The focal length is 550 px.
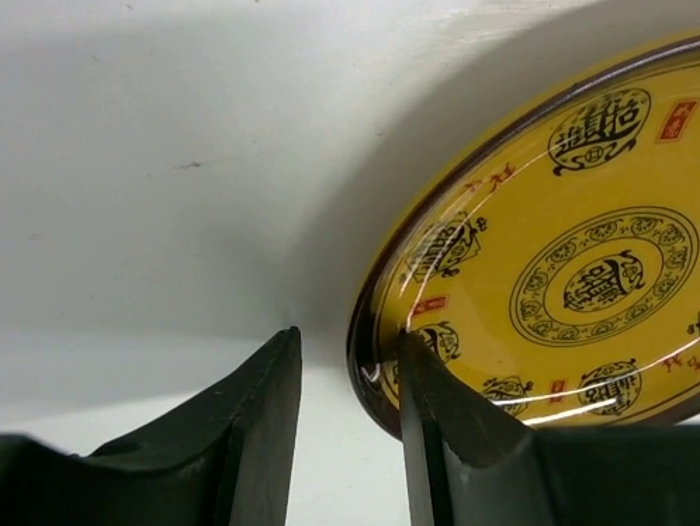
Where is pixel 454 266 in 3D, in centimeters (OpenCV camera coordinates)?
(2.4, 0.1, 12.8)

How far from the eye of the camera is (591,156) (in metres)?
0.112

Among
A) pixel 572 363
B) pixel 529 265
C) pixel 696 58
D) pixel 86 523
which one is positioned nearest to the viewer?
pixel 86 523

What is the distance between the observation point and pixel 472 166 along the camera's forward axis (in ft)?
0.364

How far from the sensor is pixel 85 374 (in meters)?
0.154

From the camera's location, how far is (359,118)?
0.369 feet

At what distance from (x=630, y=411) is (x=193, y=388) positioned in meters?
0.133

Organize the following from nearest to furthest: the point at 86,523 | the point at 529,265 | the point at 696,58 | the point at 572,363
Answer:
the point at 86,523 → the point at 696,58 → the point at 529,265 → the point at 572,363

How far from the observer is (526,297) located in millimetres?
137

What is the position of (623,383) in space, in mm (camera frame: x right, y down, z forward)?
(82, 36, 160)

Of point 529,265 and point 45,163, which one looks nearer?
point 45,163

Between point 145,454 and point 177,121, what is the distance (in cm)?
6.5

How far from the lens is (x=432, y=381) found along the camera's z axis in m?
0.103

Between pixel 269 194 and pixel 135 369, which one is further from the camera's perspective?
pixel 135 369

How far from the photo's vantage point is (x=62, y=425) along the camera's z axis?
168 millimetres

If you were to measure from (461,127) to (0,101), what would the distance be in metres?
0.088

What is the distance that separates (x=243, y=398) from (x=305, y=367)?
0.231 feet

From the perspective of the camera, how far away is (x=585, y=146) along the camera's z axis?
4.35 inches

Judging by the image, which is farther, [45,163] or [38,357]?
[38,357]

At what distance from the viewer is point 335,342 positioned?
0.160 metres

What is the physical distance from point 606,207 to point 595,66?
32mm

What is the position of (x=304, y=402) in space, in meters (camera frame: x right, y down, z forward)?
(-0.015, 0.046, 0.179)

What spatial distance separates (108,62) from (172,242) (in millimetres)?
42
